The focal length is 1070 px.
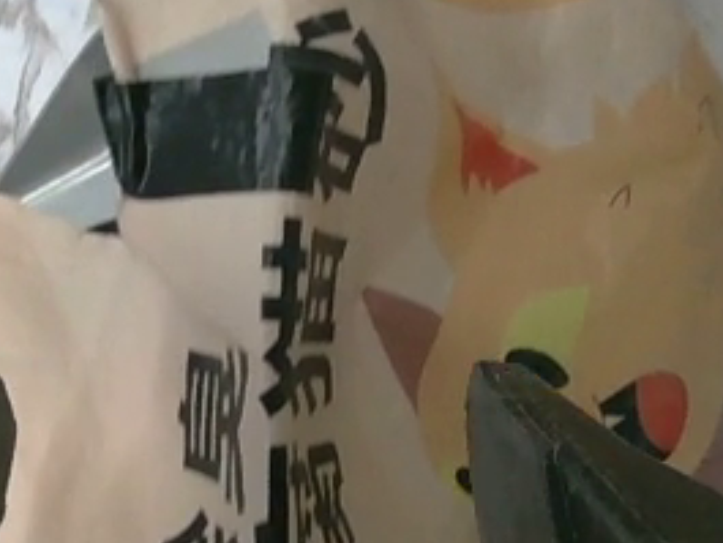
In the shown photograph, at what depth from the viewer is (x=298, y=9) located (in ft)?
0.49

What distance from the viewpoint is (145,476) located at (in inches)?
6.74

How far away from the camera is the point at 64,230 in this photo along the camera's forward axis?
188 mm

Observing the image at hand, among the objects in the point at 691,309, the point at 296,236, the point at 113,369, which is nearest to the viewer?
the point at 296,236

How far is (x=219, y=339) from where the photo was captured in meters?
0.15

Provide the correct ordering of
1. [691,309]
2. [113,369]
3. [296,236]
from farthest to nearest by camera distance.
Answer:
1. [691,309]
2. [113,369]
3. [296,236]

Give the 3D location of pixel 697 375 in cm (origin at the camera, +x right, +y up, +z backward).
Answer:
(6.3, -1.9, -20.5)

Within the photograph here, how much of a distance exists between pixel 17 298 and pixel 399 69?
7.8 cm

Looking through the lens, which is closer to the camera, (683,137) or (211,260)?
(211,260)

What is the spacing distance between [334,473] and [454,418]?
0.04 m

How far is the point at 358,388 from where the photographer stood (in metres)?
0.17

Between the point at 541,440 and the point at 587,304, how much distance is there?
0.275 feet

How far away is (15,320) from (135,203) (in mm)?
42

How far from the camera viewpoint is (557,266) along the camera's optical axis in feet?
0.63

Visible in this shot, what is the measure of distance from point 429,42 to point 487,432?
0.238 ft

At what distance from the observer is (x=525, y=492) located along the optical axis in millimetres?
118

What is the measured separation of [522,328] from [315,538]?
0.190 ft

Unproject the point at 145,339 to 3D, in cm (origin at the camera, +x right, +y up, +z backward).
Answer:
(-3.6, -1.1, -17.8)

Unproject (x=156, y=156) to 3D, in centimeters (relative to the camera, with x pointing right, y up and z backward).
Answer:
(-3.0, 1.7, -15.5)

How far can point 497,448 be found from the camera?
0.437 feet

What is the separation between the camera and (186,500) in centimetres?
16.4

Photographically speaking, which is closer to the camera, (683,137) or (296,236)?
(296,236)
